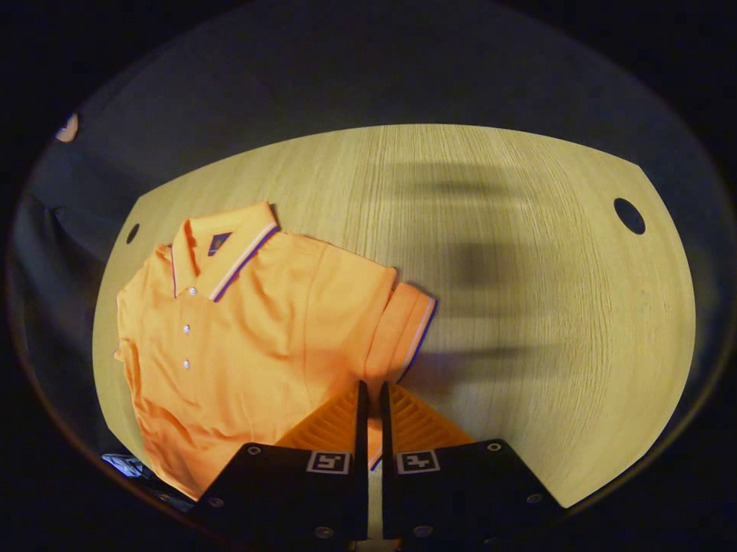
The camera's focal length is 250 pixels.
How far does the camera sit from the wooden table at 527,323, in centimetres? 15 centimetres
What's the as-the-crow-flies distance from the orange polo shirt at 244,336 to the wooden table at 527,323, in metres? 0.23 metres
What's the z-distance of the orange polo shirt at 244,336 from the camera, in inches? 7 inches
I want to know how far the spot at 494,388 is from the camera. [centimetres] 14 centimetres
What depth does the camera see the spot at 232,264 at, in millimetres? 218 millimetres
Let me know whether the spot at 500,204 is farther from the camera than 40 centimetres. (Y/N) N
